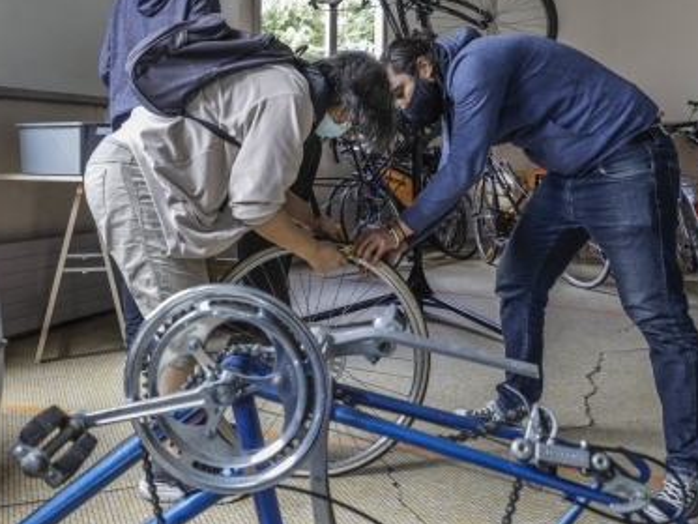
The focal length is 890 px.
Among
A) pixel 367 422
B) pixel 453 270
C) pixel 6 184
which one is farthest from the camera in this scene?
pixel 453 270

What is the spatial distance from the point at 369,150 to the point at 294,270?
57 centimetres

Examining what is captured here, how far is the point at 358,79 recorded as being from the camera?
1.67 meters

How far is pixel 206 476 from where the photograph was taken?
35.7 inches

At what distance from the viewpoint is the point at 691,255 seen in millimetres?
5192

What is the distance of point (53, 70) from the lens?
362 centimetres

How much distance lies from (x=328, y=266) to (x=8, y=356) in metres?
1.83

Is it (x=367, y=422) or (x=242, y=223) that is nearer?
(x=367, y=422)

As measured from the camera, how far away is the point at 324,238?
6.28 ft

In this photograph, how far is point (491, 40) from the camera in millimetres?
1954

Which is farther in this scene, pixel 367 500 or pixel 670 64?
pixel 670 64

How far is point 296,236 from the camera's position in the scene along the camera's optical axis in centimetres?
170

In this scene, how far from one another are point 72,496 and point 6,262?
266cm

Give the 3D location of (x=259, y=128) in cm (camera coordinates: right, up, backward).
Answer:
(-16, 23, -155)

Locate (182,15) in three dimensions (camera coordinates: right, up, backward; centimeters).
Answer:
(-54, 80, -288)

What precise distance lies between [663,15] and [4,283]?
699 cm

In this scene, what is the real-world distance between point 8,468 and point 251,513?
25.4 inches

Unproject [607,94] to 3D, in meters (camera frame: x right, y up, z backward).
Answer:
(0.54, 0.35, -1.95)

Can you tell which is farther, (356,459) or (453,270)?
(453,270)

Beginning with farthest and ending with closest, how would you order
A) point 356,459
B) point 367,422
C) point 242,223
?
point 356,459 > point 242,223 > point 367,422

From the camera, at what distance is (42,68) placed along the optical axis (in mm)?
3555

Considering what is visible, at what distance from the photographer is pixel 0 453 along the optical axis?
2.17 metres

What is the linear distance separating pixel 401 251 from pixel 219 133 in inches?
19.2
